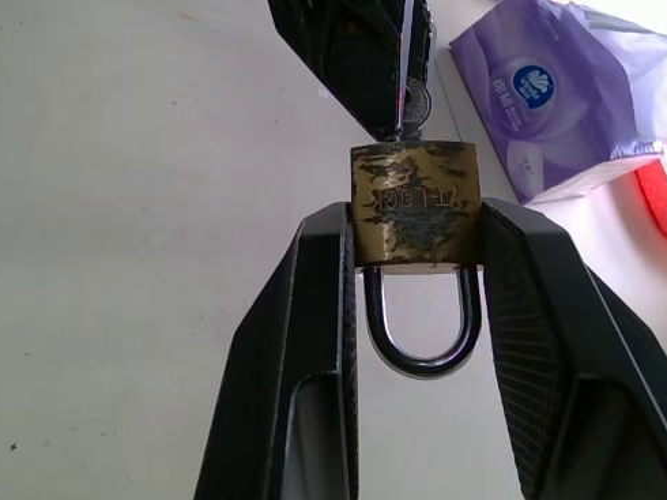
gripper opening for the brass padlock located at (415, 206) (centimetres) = 2.4
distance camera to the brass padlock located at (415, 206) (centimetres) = 9.8
